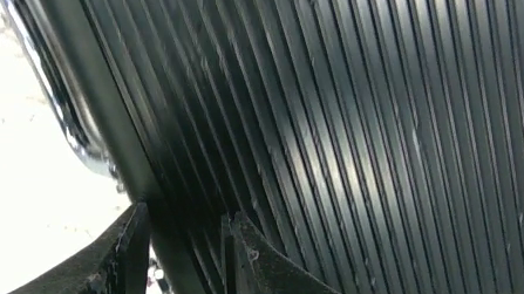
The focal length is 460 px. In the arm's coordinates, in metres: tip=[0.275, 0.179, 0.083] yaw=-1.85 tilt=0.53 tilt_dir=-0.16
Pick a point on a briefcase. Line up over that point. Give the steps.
Briefcase: pixel (354, 54)
Where the gripper would land: (189, 214)
Offset right in the image ≈ 0.049 m
Offset up in the image ≈ 0.053 m
Image right, in the arm's axes = (cos(yaw), sin(yaw)) = (cos(-1.85), sin(-1.85)) = (-0.276, -0.961)
Image up, in the arm's axes = (-sin(yaw), cos(yaw)) = (0.961, -0.276)
Move = offset right × image right + offset up × image up = 0.049 × (-0.276, -0.961) + 0.053 × (0.961, -0.276) = (0.037, -0.062) m
Goal = tip + move = (0.275, 0.179) + (0.037, -0.062) = (0.312, 0.117) m
Length of the move = √(0.037² + (-0.062)²) = 0.072 m
Lined up before moving (within 0.02 m)? 0.072 ≥ 0.02, so no
